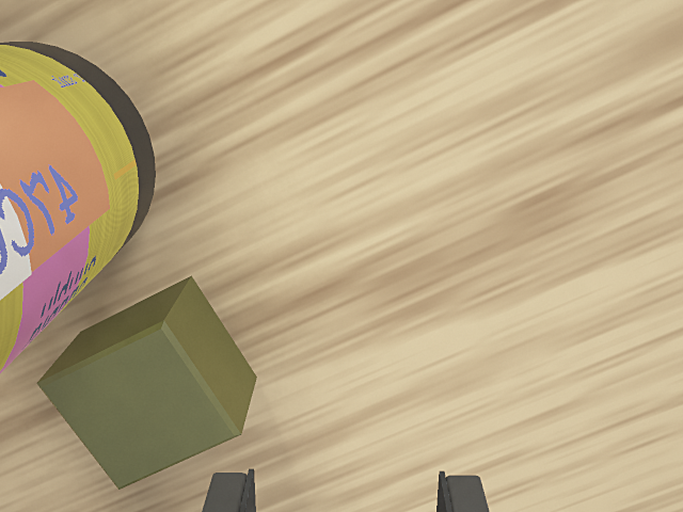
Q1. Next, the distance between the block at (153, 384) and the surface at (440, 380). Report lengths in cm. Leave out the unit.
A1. 8.1

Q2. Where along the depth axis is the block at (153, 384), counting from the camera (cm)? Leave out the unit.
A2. 16.5

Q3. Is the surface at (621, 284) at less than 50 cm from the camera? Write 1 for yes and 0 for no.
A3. 1

